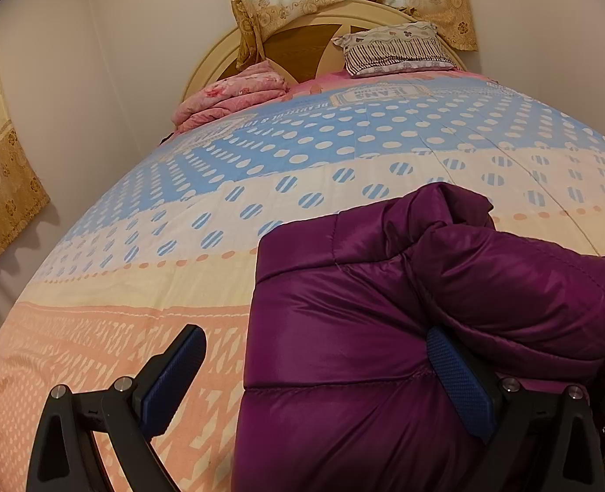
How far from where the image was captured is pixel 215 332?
0.618ft

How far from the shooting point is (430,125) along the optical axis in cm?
39.5

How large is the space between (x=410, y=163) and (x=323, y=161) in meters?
0.123

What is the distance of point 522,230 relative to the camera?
0.557 ft

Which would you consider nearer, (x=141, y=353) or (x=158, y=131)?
(x=141, y=353)

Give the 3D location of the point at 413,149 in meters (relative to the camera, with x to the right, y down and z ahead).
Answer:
(0.151, -0.132, 0.330)

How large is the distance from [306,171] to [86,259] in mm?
428

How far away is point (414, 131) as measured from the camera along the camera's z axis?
1.261 feet

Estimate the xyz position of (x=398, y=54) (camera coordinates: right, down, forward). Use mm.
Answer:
(447, -921, 997)

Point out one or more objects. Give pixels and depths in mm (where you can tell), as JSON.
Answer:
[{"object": "rounded cream headboard", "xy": [224, 56], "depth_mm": 1305}, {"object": "striped pillow", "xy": [395, 49], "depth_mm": 1000}, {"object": "patterned bedspread", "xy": [268, 227]}]

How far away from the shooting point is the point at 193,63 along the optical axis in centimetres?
136.1

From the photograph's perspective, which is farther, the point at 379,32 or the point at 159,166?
the point at 379,32

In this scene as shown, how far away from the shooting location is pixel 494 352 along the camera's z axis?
70 mm

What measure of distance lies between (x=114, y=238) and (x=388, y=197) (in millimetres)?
446

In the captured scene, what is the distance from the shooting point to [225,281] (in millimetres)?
228

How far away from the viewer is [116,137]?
1.621 metres

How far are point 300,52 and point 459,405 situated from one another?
1659 millimetres

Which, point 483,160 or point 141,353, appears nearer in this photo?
point 141,353
